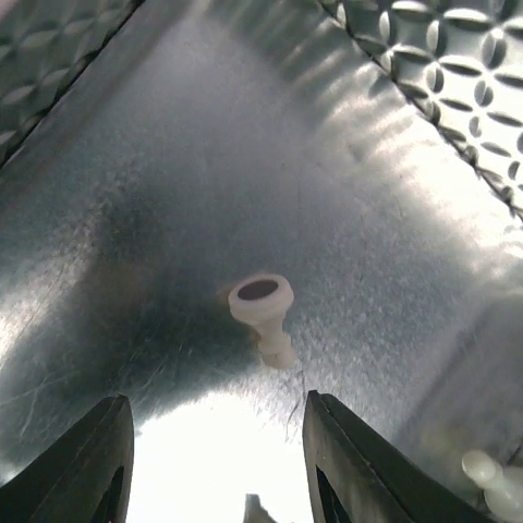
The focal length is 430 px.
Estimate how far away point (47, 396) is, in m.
0.106
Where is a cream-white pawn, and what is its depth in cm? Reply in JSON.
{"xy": [262, 300], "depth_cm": 11.6}
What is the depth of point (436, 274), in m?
0.128
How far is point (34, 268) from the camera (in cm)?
10.4
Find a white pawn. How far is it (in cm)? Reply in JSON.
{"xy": [515, 498], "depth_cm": 12.2}
